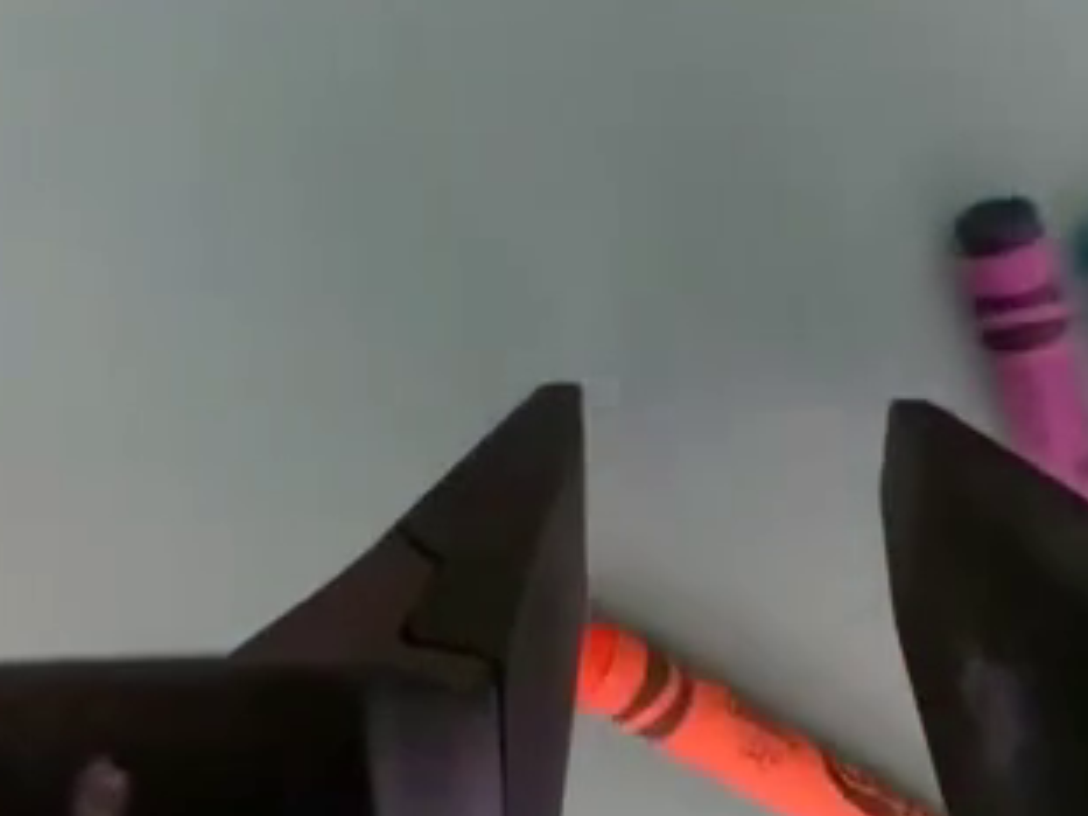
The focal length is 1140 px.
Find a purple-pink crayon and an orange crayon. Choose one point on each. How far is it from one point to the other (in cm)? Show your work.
Purple-pink crayon: pixel (1033, 337), depth ≈ 12.5 cm
Orange crayon: pixel (732, 744), depth ≈ 13.7 cm
Difference across the image ≈ 5.9 cm
Depth difference = 13.7 - 12.5 = 1.2 cm
Total distance = √(difference across the image² + depth difference²) = √(5.9² + 1.2²) = 6.0 cm
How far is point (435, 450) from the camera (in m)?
0.125
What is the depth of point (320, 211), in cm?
11.5
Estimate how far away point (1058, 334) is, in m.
0.126
